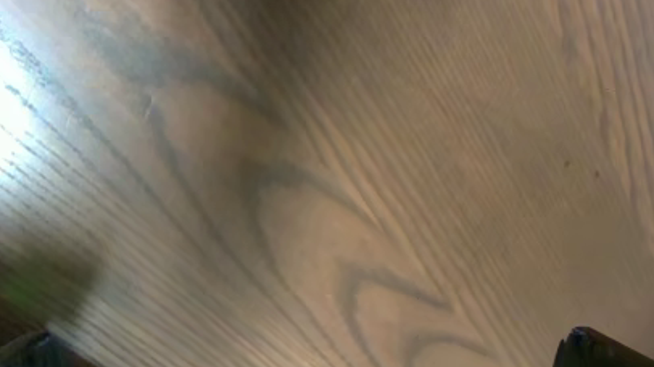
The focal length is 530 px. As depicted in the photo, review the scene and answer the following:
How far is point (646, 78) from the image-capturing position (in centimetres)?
40.9

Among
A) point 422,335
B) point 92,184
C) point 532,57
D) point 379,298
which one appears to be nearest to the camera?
point 92,184

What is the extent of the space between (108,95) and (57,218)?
0.07 m

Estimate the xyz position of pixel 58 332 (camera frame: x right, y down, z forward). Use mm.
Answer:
(-156, 87, 299)

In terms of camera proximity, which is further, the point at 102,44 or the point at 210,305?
the point at 210,305

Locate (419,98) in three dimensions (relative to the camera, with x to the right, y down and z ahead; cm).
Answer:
(5.9, -5.4, 33.6)

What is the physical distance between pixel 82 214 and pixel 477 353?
345mm

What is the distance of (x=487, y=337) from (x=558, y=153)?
6.63 inches

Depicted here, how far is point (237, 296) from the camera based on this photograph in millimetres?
339

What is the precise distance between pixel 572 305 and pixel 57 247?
43.4 cm

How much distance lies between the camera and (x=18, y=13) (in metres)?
0.23

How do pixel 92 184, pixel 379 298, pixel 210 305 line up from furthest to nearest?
pixel 379 298
pixel 210 305
pixel 92 184

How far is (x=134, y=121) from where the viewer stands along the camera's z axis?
0.27 m

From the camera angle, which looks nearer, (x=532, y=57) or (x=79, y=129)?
(x=79, y=129)

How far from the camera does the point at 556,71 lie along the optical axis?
372mm

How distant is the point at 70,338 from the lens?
11.96 inches

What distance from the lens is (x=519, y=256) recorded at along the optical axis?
43.2 centimetres

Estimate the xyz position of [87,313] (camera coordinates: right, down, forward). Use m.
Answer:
(-0.140, 0.076, 0.302)

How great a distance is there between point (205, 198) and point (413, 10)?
6.53 inches

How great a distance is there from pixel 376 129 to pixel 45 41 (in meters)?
0.19

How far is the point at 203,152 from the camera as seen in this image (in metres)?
0.29

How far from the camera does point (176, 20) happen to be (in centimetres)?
26.1

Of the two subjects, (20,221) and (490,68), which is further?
(490,68)
